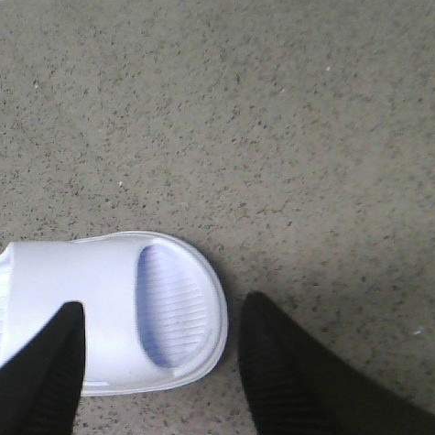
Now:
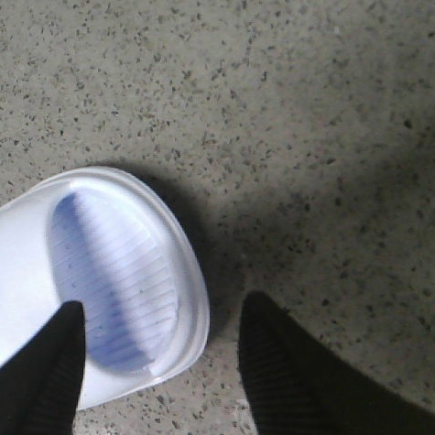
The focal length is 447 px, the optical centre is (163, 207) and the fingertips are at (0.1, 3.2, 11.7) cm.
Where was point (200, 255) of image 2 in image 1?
[229, 308]
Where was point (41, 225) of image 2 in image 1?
[131, 257]
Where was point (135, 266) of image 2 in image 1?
[179, 305]
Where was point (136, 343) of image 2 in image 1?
[164, 355]
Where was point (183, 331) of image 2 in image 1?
[205, 352]
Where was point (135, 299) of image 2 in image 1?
[171, 326]
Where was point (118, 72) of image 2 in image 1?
[197, 186]
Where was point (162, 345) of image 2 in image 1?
[185, 359]
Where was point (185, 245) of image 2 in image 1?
[222, 299]
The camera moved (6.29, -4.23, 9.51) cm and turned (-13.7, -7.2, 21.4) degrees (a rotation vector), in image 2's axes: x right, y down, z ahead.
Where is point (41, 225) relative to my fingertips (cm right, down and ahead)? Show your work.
In image 1: (131, 257)
Lens distortion: small
Without the rotation = (131, 257) rotated by (13.7, 7.2, -21.4) degrees = (187, 150)
Disparity in x = 187 - 41 = 146 px
Pixels from centre = 187 - 163 = 24 px
Depth = (focal length * move right - pixels from centre * move ahead) / disparity = (447 * 6.29 - 24 * 9.51) / 146 = (2811.63 - 228.24) / 146 = 2583.39 / 146 = 17.7 cm
Right of the camera = (x - centre x) * depth / focal length = (41 - 163) * 17.7 / 447 = -4.8 cm
Down from the camera = (y - centre y) * depth / focal length = (225 - 207) * 17.7 / 447 = 0.7 cm
From the fingertips = (right, down, depth) - fingertips = (-4.8, 0.7, 17.7) - (0.1, 3.2, 11.7) = (-4.9, -2.5, 6.0) cm
Between the fingers? no
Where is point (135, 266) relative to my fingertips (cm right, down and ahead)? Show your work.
In image 1: (179, 305)
Lens distortion: small
Without the rotation = (179, 305) rotated by (13.7, 7.2, -21.4) degrees = (249, 177)
Disparity in x = 249 - 135 = 114 px
Pixels from centre = 249 - 163 = 86 px
Depth = (focal length * move right - pixels from centre * move ahead) / disparity = (447 * 6.29 - 86 * 9.51) / 114 = (2811.63 - 817.86) / 114 = 1993.77 / 114 = 17.5 cm
Right of the camera = (x - centre x) * depth / focal length = (135 - 163) * 17.5 / 447 = -1.1 cm
Down from the camera = (y - centre y) * depth / focal length = (266 - 207) * 17.5 / 447 = 2.3 cm
From the fingertips = (right, down, depth) - fingertips = (-1.1, 2.3, 17.5) - (0.1, 3.2, 11.7) = (-1.2, -0.9, 5.8) cm
Between the fingers? no
